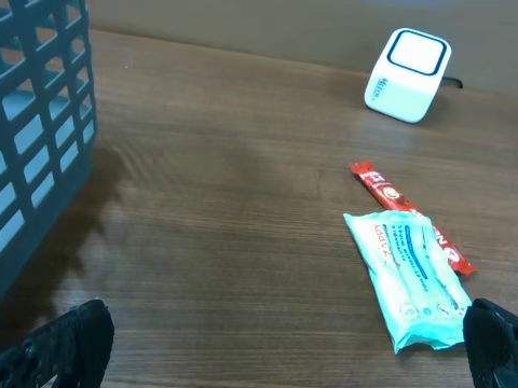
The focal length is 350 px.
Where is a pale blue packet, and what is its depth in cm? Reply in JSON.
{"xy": [424, 301], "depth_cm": 25.2}
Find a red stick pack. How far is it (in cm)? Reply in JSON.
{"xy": [391, 198], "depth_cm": 35.1}
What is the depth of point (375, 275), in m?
0.268
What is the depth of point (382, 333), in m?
0.256
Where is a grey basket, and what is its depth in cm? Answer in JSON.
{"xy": [22, 114], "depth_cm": 19.1}
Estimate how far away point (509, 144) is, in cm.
50.2
